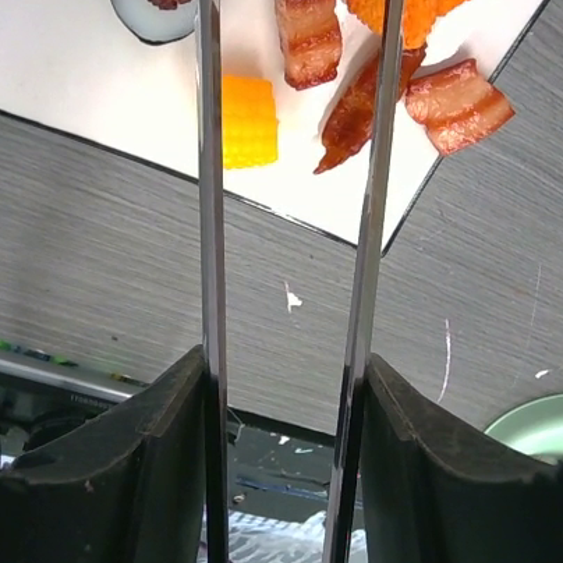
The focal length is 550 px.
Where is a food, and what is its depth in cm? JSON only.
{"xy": [307, 32], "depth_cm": 19.5}
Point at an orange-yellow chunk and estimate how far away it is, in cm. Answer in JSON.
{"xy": [250, 119], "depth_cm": 20.1}
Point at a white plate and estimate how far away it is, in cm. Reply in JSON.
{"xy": [13, 43], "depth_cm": 19.6}
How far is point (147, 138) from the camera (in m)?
0.226
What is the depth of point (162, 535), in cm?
8.4
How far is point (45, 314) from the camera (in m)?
0.303
